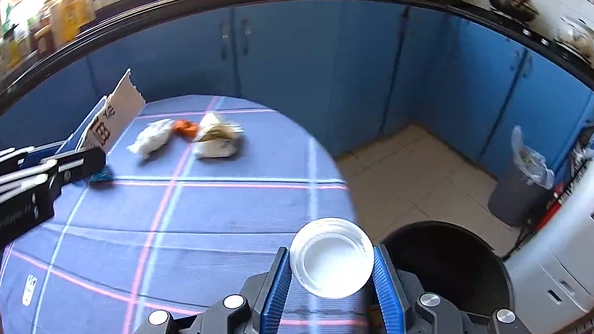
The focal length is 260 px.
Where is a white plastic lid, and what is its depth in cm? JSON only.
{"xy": [331, 264], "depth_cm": 12.8}
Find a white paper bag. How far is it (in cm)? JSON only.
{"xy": [216, 141], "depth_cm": 30.3}
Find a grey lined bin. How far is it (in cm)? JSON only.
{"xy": [522, 187], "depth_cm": 90.0}
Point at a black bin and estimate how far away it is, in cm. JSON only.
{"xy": [450, 271], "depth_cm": 39.4}
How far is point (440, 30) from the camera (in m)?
1.080
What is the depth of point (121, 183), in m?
0.265
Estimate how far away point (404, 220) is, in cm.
103.5
